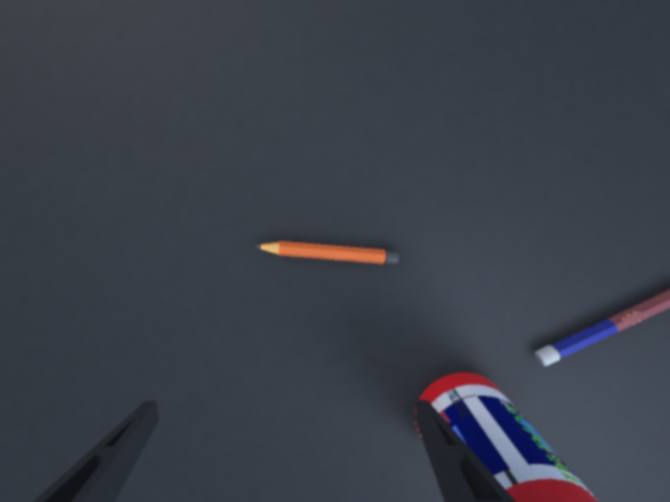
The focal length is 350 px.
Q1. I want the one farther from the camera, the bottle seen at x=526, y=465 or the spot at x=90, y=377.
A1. spot at x=90, y=377

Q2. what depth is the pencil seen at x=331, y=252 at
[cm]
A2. 22.0

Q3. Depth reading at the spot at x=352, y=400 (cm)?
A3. 25.3

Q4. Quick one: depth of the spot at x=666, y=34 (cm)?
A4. 21.6

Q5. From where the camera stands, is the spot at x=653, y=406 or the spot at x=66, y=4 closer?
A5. spot at x=66, y=4

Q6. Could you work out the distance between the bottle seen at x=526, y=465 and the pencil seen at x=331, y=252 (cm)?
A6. 14.9

